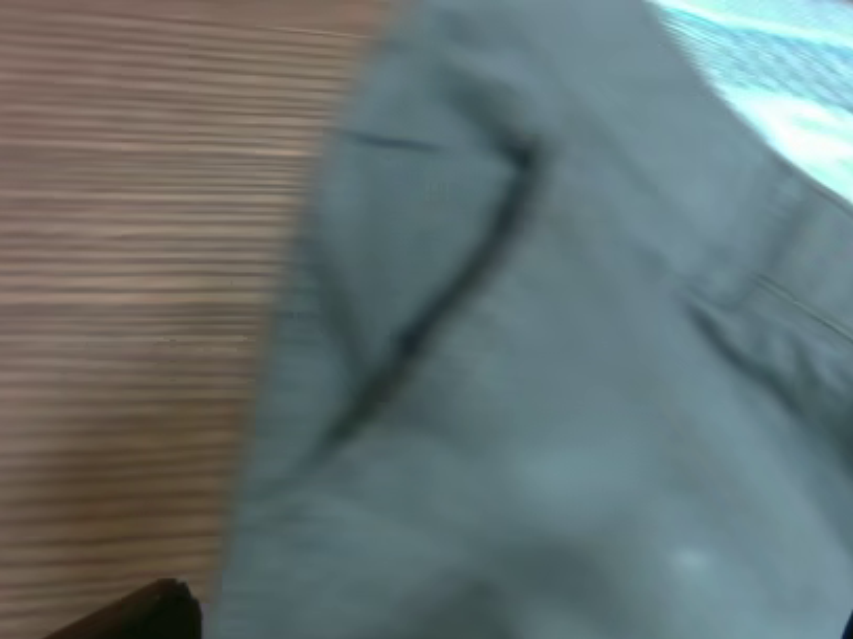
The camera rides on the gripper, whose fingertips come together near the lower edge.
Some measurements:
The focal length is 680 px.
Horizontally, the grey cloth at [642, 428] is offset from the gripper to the right.
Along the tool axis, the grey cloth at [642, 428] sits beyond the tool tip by 112mm.
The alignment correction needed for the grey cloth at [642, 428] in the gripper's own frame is 36mm right and 34mm down.
